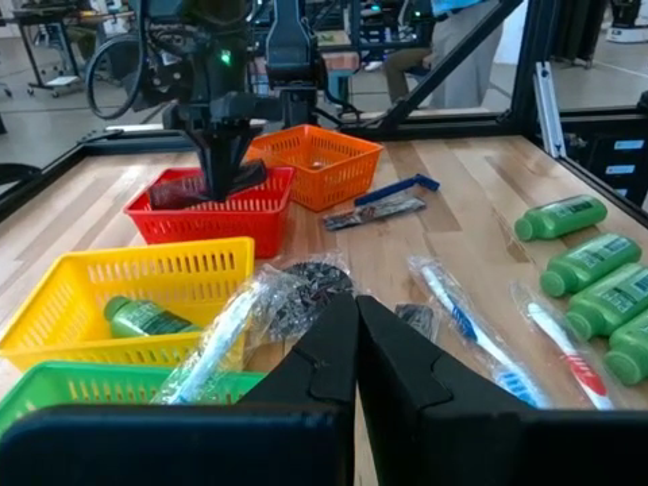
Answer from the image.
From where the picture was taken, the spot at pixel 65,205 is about six hundred seventeen millimetres away.
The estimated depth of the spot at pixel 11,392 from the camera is two hundred thirty-seven millimetres.
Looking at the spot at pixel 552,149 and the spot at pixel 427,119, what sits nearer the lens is the spot at pixel 552,149.
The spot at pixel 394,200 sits five hundred seventy-one millimetres from the camera.
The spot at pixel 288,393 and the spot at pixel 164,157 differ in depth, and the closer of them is the spot at pixel 288,393.
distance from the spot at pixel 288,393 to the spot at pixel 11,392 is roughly two hundred fifty-three millimetres
